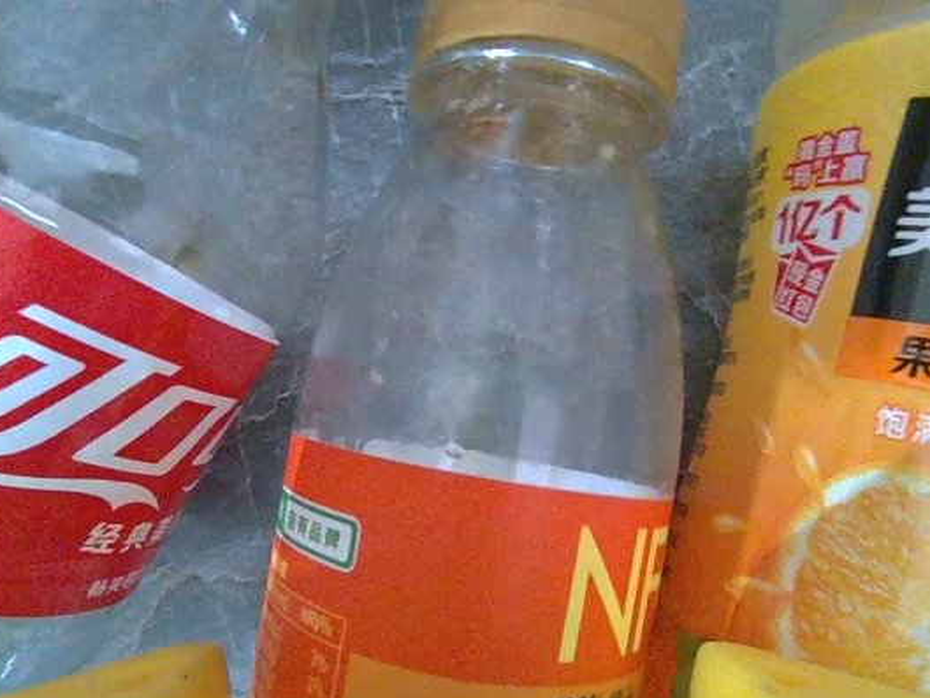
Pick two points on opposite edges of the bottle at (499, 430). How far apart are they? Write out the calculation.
True size ≈ 5.1 cm
Edge pixels: (302, 399), (677, 458)
Apparent size = √((677 - 302)² + (458 - 399)²) = 380 px
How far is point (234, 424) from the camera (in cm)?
13.4
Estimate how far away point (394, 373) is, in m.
0.08
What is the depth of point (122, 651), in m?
0.14
